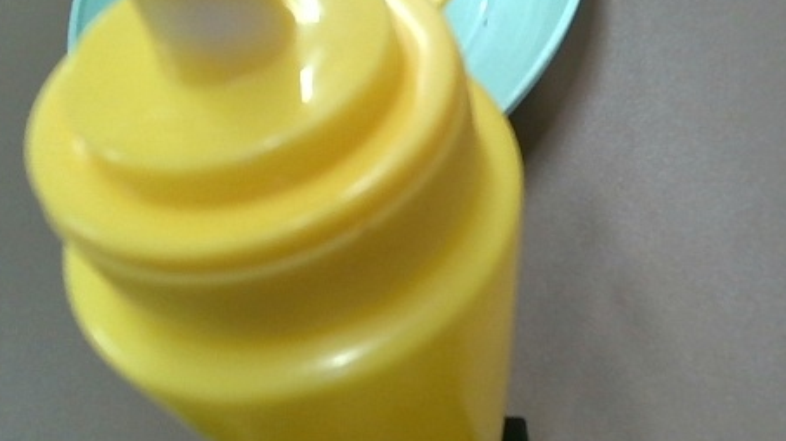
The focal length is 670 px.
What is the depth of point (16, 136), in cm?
28.0
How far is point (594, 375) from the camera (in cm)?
19.0
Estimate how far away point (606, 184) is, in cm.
20.7
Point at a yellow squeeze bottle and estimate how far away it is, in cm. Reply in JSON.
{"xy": [271, 162], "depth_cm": 4.9}
